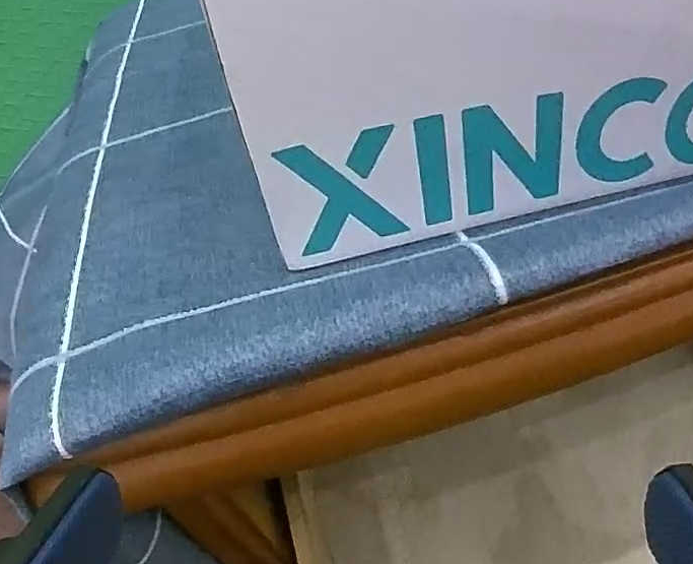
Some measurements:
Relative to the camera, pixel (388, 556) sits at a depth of 336mm.
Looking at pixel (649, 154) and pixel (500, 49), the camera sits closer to pixel (500, 49).
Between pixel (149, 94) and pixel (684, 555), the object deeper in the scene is pixel (149, 94).
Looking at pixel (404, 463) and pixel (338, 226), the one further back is pixel (404, 463).
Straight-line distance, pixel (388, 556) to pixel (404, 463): 62mm.
